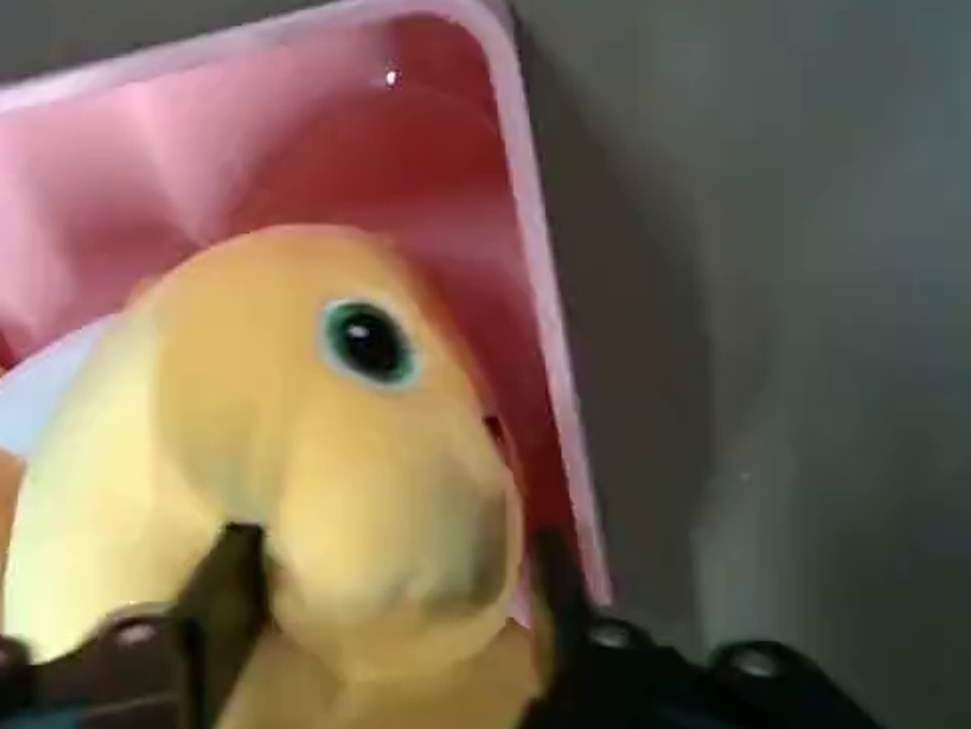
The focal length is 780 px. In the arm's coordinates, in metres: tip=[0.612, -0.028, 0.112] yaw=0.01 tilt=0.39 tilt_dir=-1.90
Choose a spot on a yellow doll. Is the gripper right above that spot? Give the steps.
Yellow doll: at (294, 416)
Going straight down, the gripper lands at: (395, 559)
Error right in the image ~ -0.014 m
Error up in the image ~ 0.040 m
Image right, in the arm's axes = (cos(yaw), sin(yaw)) = (cos(0.01), sin(0.01)) = (1.000, 0.010)
Image up, in the arm's axes = (-sin(yaw), cos(yaw)) = (-0.010, 1.000)
Move = error right * image right + error up * image up = -0.014 * (1.000, 0.010) + 0.040 * (-0.010, 1.000) = (-0.014, 0.040) m
New position = tip + move = (0.612, -0.028) + (-0.014, 0.040) = (0.598, 0.012) m
Length of the move = sqrt((-0.014)**2 + 0.040**2) = 0.042 m
Lined up (within 0.02 m)? 0.042 >= 0.02, so no
